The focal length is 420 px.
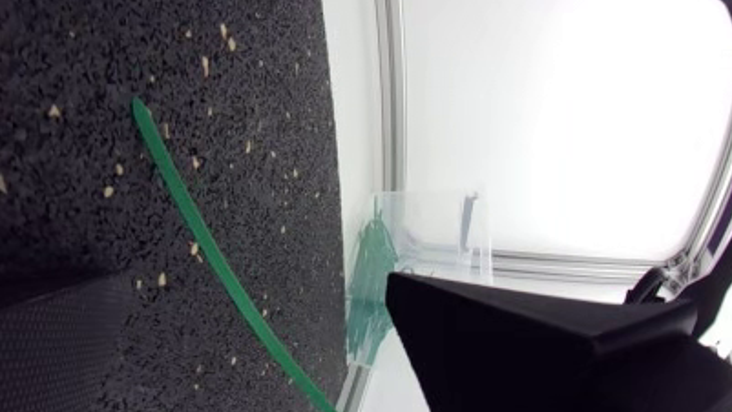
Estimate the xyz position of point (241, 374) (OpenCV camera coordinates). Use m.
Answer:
(-0.063, 0.093, 0.205)

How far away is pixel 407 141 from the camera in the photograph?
0.763 meters

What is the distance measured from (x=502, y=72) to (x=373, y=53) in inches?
9.32

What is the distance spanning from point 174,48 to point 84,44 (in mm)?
40

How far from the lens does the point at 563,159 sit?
72.7 centimetres

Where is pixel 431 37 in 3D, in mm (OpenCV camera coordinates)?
(119, -273, 646)

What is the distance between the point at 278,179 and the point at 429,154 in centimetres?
58.0

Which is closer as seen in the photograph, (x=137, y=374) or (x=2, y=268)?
(x=2, y=268)

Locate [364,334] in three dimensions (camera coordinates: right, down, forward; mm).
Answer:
(3, 170, 536)

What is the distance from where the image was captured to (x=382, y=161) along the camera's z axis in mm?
740

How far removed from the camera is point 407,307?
9.2 cm

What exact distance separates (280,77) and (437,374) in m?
0.179

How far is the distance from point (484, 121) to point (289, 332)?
56.4cm

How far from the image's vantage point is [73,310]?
0.060 m

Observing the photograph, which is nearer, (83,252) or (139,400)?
(83,252)

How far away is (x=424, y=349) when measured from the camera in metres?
0.085

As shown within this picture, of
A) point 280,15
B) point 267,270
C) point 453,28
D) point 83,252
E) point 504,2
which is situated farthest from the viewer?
point 453,28

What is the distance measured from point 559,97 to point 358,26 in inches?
15.95

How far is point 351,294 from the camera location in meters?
0.517

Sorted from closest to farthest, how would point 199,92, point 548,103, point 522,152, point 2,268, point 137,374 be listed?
point 2,268, point 137,374, point 199,92, point 548,103, point 522,152

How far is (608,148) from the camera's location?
2.280ft

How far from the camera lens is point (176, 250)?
0.446ft

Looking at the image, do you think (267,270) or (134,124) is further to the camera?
(267,270)
